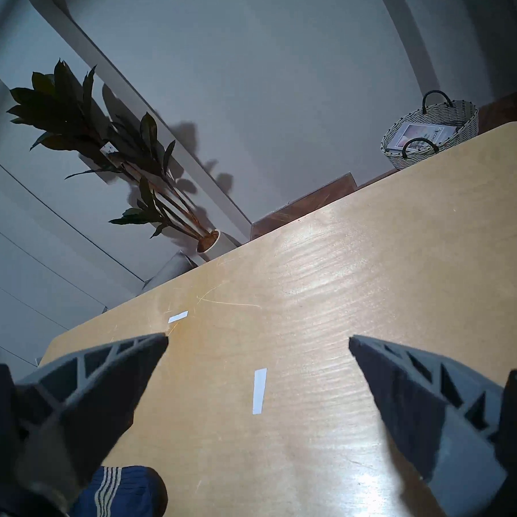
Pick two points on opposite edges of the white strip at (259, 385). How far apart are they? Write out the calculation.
True size ≈ 4.3 cm
Opposite edges: (256, 414), (261, 369)
Apparent size = √((261 − 256)² + (414 − 369)²) = 45 px
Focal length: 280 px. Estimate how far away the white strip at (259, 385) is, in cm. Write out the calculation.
Distance from the camera = focal length × true size / apparent size = 280 × 4.3 / 45 = 26.8 cm
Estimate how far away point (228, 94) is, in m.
1.498
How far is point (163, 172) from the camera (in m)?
1.596
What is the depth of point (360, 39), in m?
1.123
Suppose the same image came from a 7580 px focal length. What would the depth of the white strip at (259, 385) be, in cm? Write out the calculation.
Distance from the camera = focal length × true size / apparent size = 7580 × 4.3 / 45 = 724.3 cm
